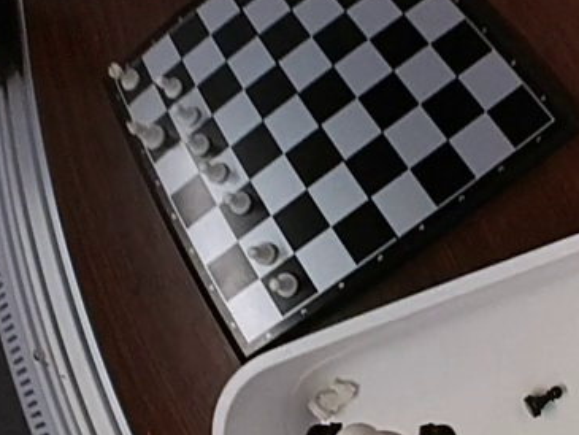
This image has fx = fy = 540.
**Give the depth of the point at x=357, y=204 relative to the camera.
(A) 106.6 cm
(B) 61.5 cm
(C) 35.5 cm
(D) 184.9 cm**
(C) 35.5 cm

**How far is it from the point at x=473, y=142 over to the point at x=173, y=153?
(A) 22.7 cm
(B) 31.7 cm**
(A) 22.7 cm

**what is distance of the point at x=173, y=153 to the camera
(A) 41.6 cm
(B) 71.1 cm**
(A) 41.6 cm

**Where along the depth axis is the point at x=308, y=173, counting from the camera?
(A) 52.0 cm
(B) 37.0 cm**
(B) 37.0 cm

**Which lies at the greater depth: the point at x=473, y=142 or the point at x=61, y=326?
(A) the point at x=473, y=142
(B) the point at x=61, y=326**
(B) the point at x=61, y=326

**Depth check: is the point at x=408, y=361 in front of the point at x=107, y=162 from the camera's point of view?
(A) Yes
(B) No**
(A) Yes

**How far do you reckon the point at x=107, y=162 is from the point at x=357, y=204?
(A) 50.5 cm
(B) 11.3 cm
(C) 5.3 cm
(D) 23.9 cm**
(D) 23.9 cm

